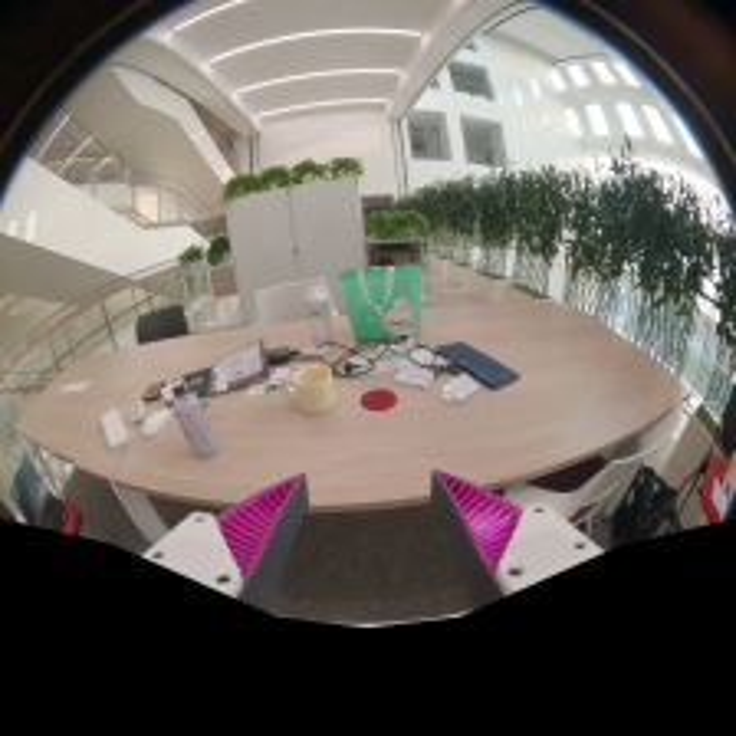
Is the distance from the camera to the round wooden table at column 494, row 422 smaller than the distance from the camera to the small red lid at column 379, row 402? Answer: Yes
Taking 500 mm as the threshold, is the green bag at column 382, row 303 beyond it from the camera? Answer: Yes
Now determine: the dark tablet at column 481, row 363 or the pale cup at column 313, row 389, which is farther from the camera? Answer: Probably the dark tablet.
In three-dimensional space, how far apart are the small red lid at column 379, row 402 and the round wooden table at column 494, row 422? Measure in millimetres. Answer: Roughly 278 mm in a straight line.
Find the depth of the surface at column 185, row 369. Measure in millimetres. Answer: I'd say 953 mm.
